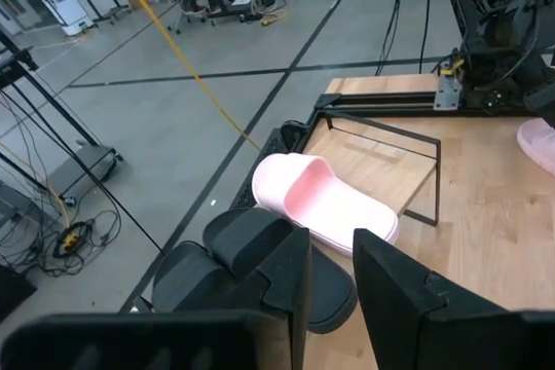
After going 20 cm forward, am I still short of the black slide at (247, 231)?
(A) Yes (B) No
A
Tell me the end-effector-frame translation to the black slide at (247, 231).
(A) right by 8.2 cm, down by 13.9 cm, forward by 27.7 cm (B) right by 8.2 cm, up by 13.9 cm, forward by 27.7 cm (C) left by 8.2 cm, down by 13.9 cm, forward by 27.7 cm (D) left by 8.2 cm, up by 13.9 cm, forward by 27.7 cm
C
